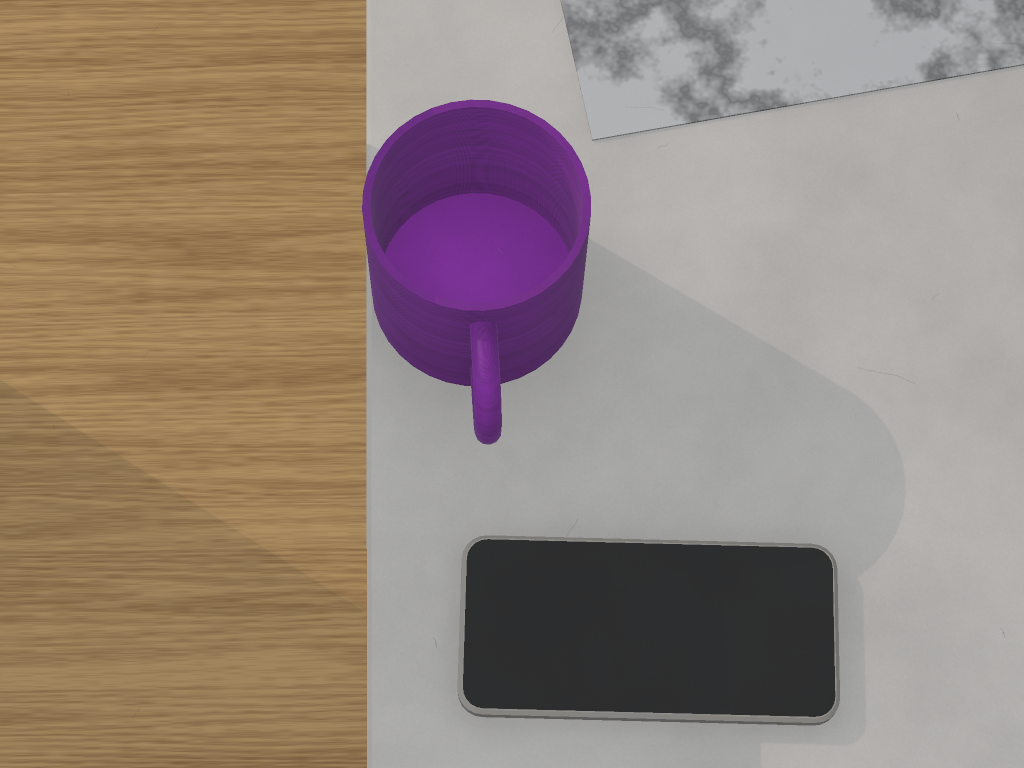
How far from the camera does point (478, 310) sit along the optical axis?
33.97 inches

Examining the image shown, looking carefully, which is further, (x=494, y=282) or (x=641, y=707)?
(x=494, y=282)

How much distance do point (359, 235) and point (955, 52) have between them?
1007 mm

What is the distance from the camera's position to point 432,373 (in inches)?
36.94

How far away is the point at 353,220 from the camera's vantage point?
6.410 ft

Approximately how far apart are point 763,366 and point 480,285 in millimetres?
115

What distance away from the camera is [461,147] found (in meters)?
0.921

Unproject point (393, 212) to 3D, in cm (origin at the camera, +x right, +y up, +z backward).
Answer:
(-4.6, 6.6, -93.7)

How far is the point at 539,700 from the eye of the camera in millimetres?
893

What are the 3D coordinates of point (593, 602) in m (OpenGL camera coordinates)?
(0.031, -0.082, -0.905)

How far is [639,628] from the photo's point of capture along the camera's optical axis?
90.2 centimetres

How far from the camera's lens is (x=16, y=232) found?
1947 mm

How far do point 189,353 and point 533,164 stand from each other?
1030 mm

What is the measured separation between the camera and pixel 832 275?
3.144ft

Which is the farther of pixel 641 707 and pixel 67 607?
pixel 67 607

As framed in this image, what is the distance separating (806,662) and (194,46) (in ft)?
4.023

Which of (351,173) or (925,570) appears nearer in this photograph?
(925,570)
